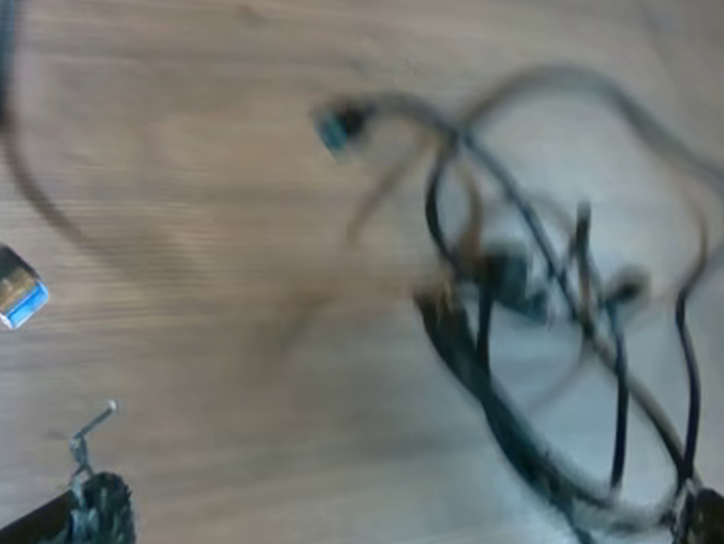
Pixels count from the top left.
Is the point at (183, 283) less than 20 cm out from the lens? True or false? false
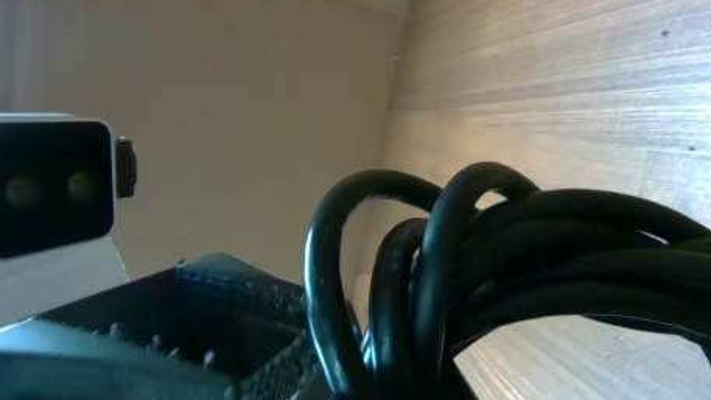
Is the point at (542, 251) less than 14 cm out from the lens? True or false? true
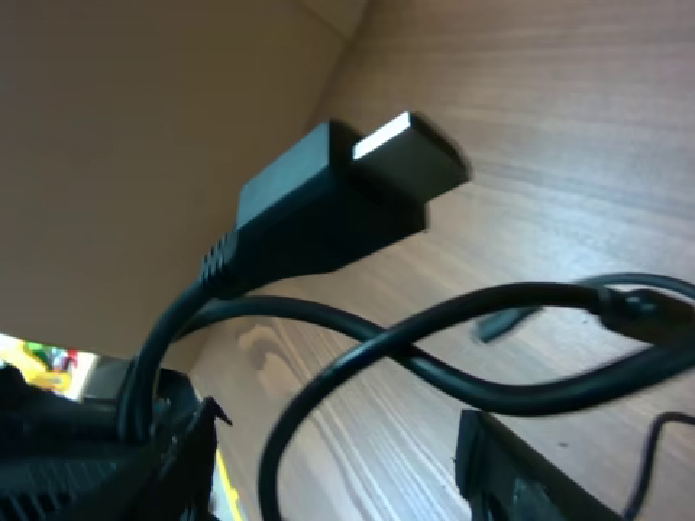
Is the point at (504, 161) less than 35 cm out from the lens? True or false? false
